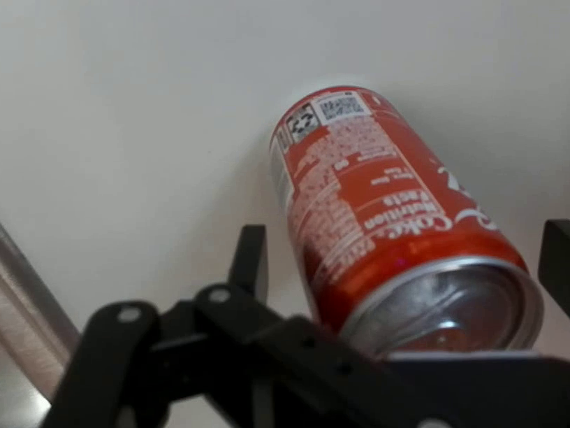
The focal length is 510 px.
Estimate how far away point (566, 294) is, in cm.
14.6
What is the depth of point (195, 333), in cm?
11.3
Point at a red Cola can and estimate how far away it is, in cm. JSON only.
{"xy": [387, 198], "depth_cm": 13.2}
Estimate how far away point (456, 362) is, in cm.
9.6
